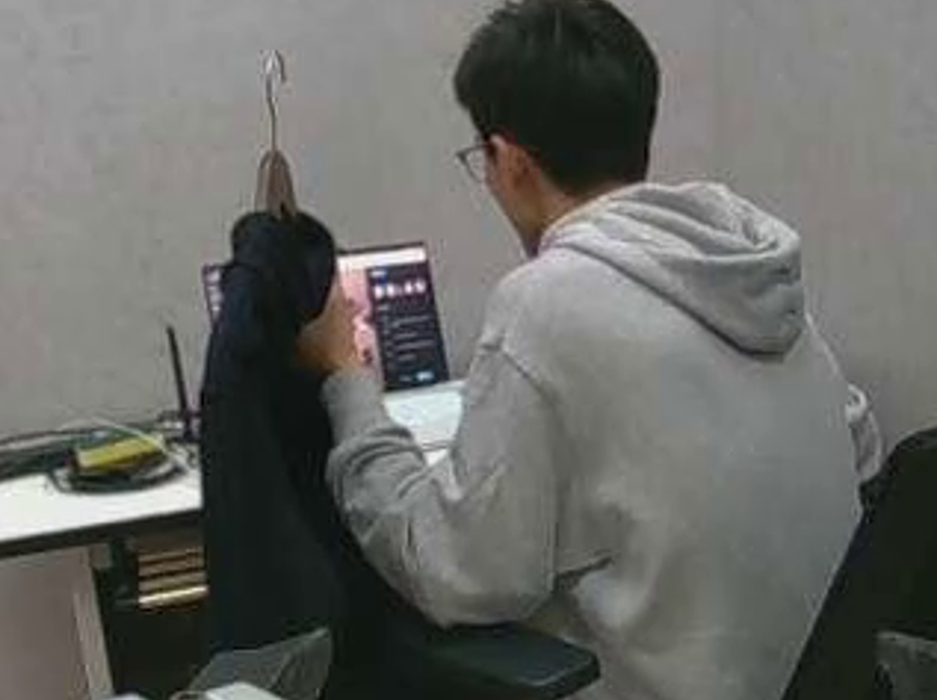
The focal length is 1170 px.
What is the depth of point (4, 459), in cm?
160.9
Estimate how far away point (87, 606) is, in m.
1.66
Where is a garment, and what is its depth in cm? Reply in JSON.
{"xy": [666, 447], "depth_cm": 100.5}
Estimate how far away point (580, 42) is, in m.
1.10
